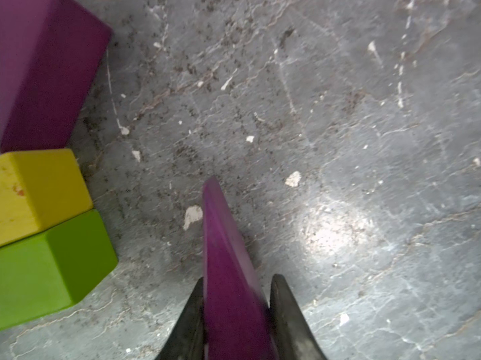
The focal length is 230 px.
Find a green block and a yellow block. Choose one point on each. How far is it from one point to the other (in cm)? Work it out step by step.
Green block: pixel (25, 280), depth ≈ 8.4 cm
Yellow block: pixel (7, 198), depth ≈ 8.1 cm
Gap across the image ≈ 3.0 cm
Depth gap = 8.4 - 8.1 = 0.3 cm
Distance = √(gap across the image² + depth gap²) = √(3.0² + 0.3²) = 3.0 cm
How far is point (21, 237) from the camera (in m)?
0.083
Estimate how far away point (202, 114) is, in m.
0.105
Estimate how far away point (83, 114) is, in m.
0.107
